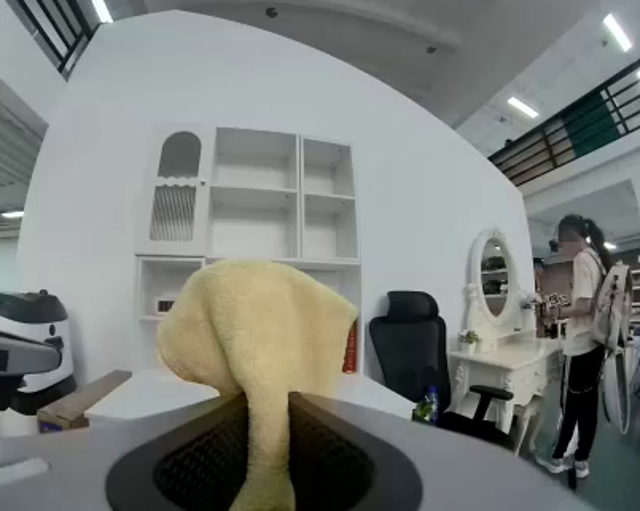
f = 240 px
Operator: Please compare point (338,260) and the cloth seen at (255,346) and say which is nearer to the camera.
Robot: The cloth seen at (255,346) is nearer.
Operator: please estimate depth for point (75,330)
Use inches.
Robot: The camera is 29 inches from point (75,330).
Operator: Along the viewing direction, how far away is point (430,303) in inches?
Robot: That's 54 inches.
